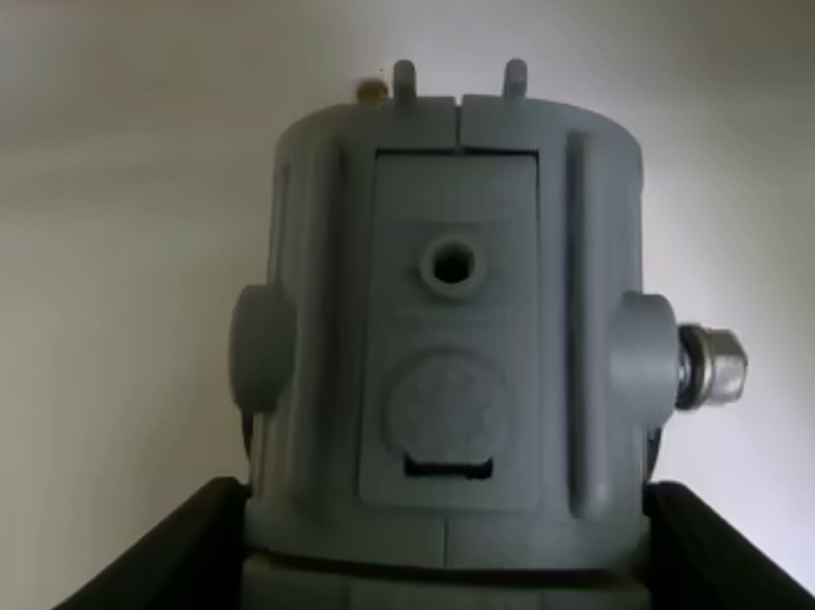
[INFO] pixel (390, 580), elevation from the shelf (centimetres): 5.8
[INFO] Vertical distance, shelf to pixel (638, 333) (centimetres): 6.0
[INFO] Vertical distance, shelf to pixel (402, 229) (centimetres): 6.4
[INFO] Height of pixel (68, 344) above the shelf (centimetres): 0.0
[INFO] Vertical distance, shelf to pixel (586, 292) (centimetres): 6.3
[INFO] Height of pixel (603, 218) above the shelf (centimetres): 6.3
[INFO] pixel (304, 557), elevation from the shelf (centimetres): 5.6
